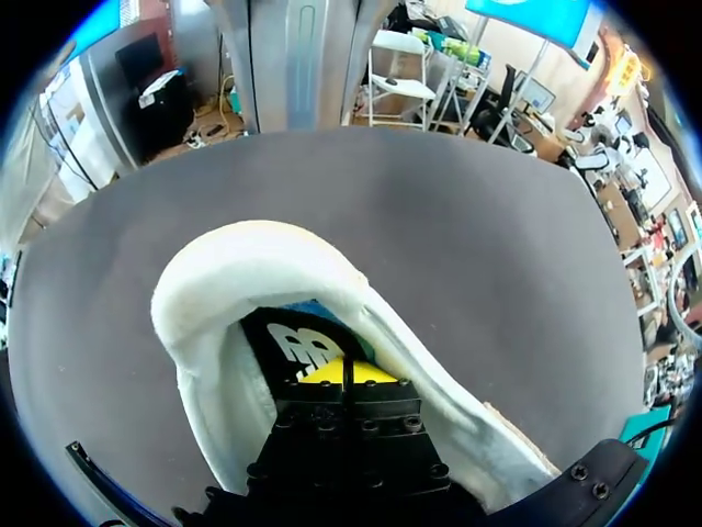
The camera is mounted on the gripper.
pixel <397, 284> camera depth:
6.6 in
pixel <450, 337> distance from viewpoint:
6.1 in
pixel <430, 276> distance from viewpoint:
6.9 in
